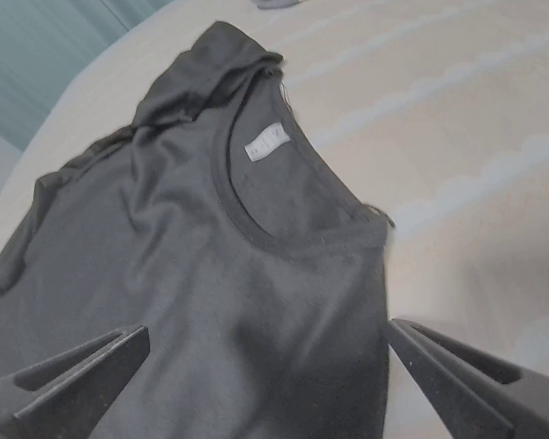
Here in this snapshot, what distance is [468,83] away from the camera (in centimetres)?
13.5

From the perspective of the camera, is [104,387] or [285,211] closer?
[104,387]

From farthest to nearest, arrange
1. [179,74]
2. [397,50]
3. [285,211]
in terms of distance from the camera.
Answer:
[179,74]
[397,50]
[285,211]

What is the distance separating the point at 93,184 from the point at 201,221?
0.635 feet

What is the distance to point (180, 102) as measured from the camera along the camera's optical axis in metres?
0.222

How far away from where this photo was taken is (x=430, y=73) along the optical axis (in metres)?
0.151

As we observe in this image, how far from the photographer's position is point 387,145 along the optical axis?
142 mm

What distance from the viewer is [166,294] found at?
15.5cm

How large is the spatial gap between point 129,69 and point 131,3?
3.696 feet

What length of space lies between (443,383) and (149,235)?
0.193 metres

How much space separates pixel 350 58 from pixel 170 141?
0.178 m

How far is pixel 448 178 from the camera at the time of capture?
0.119 meters

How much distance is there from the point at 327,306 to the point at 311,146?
10.0 cm

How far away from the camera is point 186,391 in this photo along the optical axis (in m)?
0.124

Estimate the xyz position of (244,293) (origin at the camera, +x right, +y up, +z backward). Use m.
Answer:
(-0.015, -0.039, -0.134)

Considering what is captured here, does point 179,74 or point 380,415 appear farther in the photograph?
point 179,74

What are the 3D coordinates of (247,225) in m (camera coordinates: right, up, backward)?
(-0.016, -0.004, -0.154)

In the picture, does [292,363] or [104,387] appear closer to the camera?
[104,387]

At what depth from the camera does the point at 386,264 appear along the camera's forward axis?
4.57 inches

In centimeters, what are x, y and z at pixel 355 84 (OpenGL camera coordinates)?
(6.1, 9.9, -17.5)

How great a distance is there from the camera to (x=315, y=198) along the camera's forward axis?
0.482 feet

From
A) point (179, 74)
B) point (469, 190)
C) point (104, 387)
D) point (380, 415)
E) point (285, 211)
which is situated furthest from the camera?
point (179, 74)

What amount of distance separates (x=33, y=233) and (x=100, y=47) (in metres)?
1.590
